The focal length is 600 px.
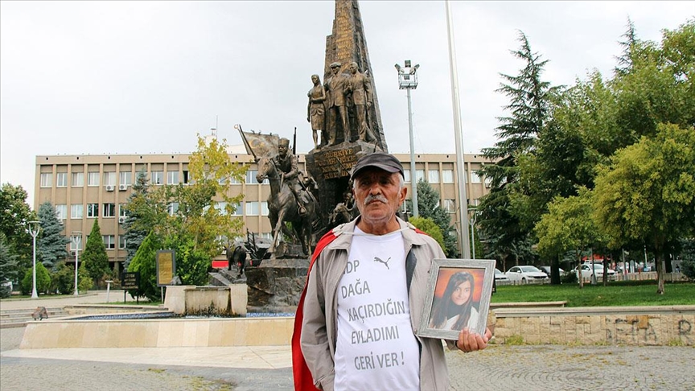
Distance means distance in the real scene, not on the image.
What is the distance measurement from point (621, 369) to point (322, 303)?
7.17 metres

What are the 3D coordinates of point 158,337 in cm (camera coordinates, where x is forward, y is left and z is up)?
(1202, 381, -285)

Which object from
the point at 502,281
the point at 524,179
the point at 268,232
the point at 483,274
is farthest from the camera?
the point at 268,232

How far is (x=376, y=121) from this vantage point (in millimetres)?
17656

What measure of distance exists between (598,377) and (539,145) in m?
25.9

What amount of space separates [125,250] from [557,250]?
1929 inches

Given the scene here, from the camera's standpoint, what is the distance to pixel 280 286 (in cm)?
1407

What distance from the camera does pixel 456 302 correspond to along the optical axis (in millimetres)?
2543

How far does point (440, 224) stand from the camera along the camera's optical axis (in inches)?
2147

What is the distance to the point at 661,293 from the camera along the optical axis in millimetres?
17031

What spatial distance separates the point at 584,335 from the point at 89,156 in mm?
62468

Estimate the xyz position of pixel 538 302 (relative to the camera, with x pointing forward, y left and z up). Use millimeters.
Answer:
(14375, -4589, -2579)

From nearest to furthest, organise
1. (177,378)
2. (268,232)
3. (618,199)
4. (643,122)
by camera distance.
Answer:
1. (177,378)
2. (618,199)
3. (643,122)
4. (268,232)

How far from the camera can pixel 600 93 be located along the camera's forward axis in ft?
95.7

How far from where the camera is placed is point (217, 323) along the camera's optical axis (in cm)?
1162

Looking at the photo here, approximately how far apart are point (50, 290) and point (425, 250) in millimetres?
48791

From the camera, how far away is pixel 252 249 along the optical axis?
862 inches

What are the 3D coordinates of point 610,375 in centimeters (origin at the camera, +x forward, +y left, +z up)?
(802, -353, -241)

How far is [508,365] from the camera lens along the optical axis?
9320 millimetres

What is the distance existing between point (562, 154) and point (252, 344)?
24297mm

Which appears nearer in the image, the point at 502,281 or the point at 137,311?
the point at 137,311

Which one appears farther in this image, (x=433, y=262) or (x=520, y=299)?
(x=520, y=299)

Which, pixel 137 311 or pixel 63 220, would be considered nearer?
pixel 137 311
